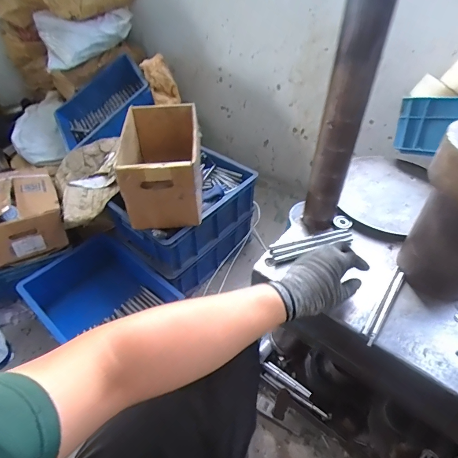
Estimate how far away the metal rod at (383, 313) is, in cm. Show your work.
Opposite edges: (403, 273), (368, 345)
Physical span ≈ 13.2 cm
Apparent span = √((403 − 368)² + (345 − 273)²) = 80 px
Focal length ≈ 340 px
Distance from the camera = focal length × physical span ÷ apparent span = 340 × 13.2 ÷ 80 = 56.1 cm
